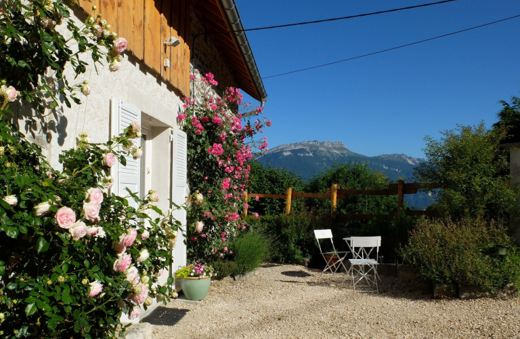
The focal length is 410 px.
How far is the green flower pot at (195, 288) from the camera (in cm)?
480.9
